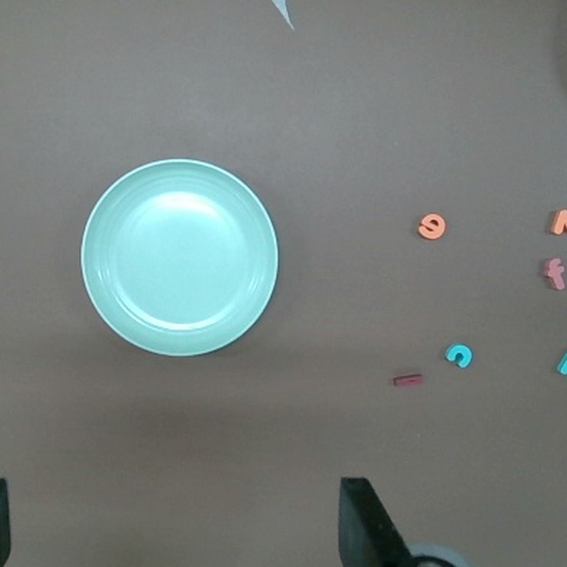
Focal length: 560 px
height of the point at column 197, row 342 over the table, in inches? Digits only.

0.7

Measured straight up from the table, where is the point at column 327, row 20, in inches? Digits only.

0.0

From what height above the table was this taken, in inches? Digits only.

23.0

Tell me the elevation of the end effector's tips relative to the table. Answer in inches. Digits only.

16.9

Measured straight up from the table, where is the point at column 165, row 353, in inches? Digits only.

0.9

